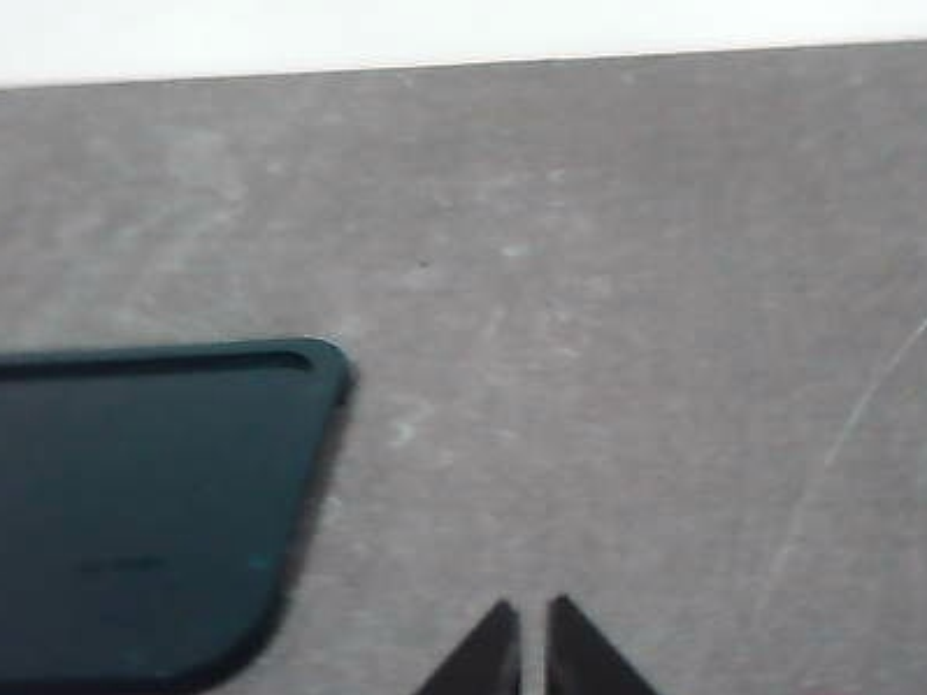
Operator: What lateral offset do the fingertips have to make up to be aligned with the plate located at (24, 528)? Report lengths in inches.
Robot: 6.1 in left
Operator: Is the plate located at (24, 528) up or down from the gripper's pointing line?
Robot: down
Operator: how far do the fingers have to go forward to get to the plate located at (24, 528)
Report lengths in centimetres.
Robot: 18.0 cm
